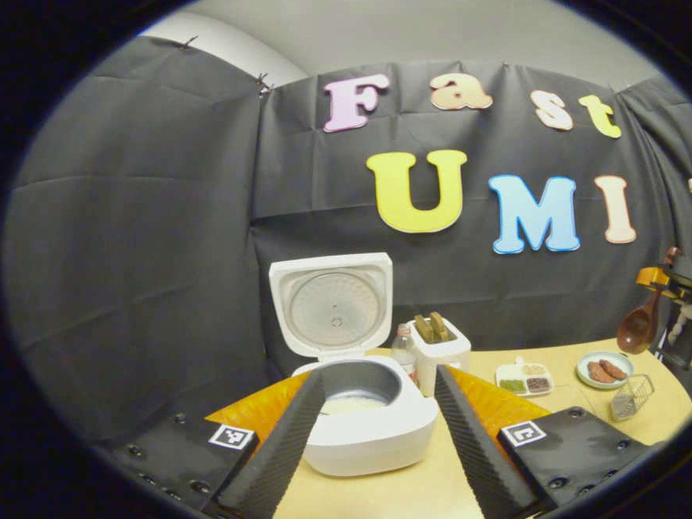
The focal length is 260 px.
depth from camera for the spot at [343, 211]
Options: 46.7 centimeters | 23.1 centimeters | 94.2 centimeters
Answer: 94.2 centimeters
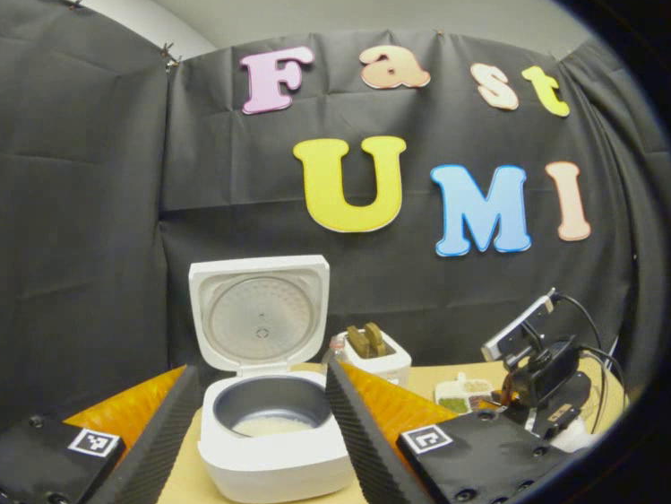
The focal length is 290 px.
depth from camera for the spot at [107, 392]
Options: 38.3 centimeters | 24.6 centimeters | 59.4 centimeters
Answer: 59.4 centimeters
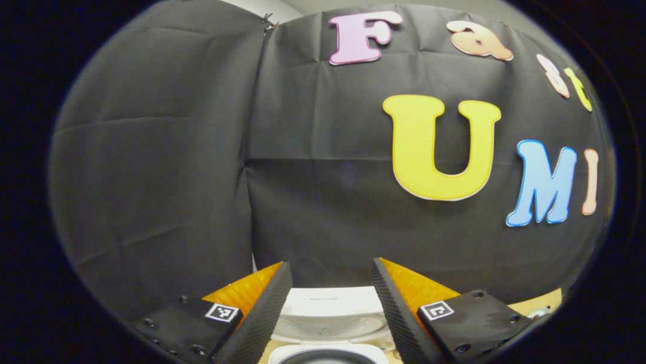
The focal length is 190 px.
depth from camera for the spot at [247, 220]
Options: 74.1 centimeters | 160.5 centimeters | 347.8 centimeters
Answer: 74.1 centimeters
